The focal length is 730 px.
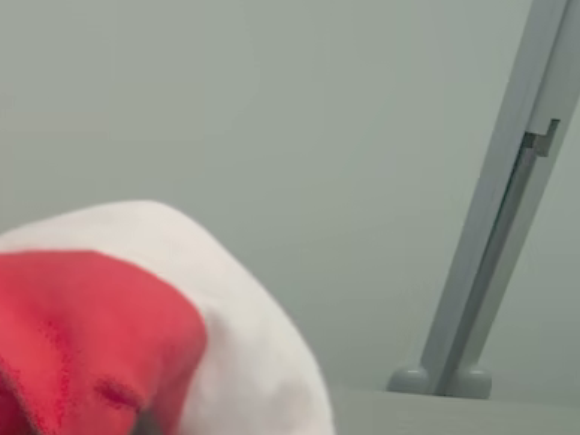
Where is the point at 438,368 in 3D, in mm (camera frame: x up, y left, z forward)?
(-166, -159, 841)

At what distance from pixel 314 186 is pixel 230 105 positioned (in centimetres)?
11.2

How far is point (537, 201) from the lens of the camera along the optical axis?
797mm

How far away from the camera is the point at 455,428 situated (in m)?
0.48

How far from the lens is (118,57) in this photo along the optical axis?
2.202ft

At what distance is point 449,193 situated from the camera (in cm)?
76.9

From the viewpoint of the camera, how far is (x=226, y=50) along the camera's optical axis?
0.69 metres

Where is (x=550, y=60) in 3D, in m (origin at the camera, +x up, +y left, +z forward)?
(0.132, -0.221, 0.752)

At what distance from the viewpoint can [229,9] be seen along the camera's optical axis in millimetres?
677

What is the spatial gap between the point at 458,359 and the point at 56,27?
1.769 feet

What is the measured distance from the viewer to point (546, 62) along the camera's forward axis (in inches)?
29.51

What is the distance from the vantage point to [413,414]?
1.599 feet

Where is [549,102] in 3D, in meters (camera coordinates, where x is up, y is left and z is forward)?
(0.098, -0.226, 0.765)

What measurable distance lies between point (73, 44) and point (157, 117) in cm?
9.7

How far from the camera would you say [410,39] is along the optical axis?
2.340 ft

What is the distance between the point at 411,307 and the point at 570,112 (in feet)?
0.73
